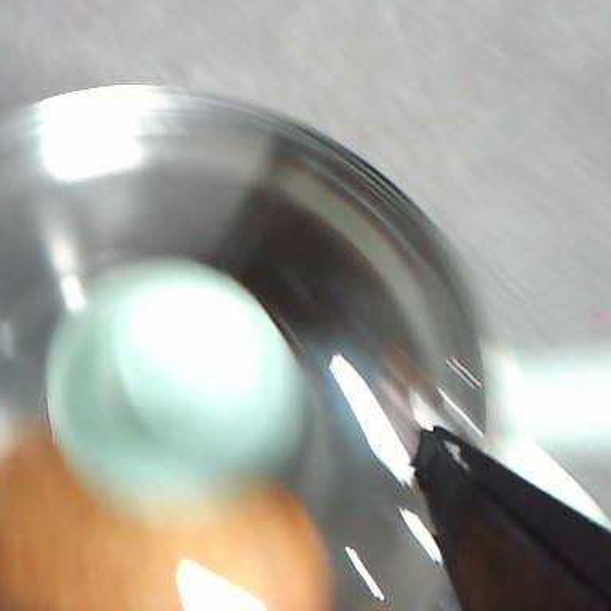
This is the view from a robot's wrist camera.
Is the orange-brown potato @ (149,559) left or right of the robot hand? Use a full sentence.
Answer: Horizontally, the orange-brown potato @ (149,559) is offset from the gripper to the left.
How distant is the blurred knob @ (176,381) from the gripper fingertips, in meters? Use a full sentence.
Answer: Distance from the claw tips to the blurred knob @ (176,381) is estimated at 0.02 meters.
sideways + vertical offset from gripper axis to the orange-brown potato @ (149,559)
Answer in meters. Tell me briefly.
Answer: It's 0.01 meters to the left and 0.04 meters down.
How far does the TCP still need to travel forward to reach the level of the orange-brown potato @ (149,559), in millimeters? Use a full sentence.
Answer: The orange-brown potato @ (149,559) lies ahead of the gripper tips, along the gripper axis, by 25 millimeters.
